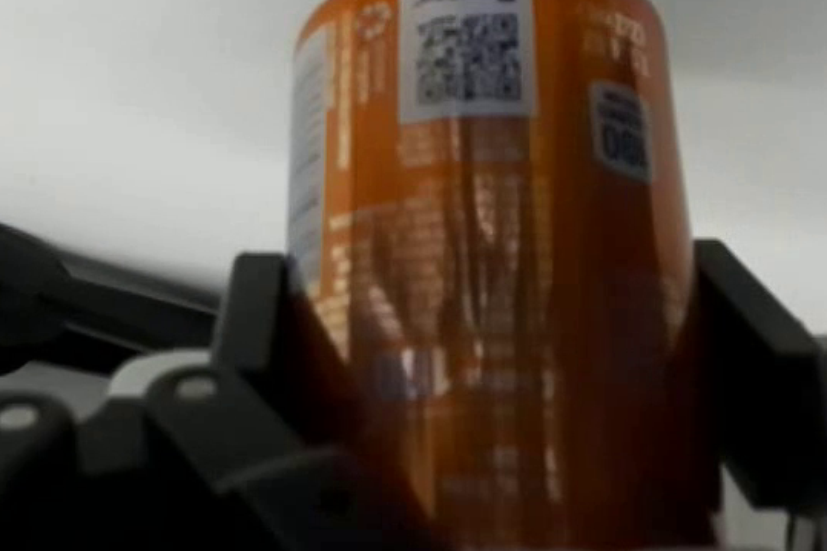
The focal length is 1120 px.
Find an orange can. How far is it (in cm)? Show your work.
Pixel: (482, 152)
Edges: (292, 270), (690, 239)
Size in the image = √((690 - 292)² + (270 - 239)²) = 399 px
True size ≈ 5.2 cm
Depth = focal length · true size / size in the image = 1120 · 5.2 / 399 = 14.6 cm
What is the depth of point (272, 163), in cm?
29.6
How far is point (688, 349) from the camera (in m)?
0.138
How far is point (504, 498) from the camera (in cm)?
12.3
